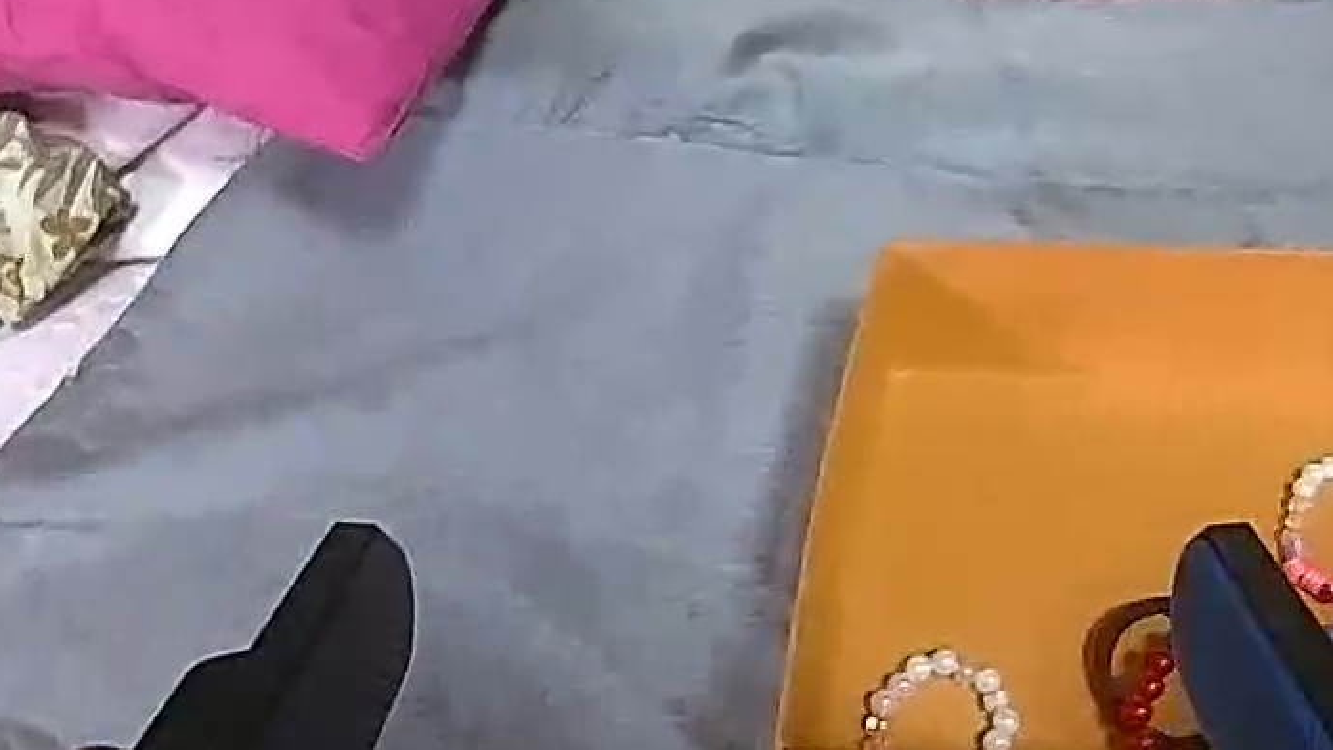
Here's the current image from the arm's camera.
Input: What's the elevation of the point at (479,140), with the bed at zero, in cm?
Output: 1.7 cm
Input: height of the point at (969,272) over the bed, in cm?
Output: 5.2 cm
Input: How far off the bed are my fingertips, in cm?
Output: 20.8 cm
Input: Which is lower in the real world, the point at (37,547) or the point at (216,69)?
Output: the point at (37,547)
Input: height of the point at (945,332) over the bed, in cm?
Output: 2.4 cm
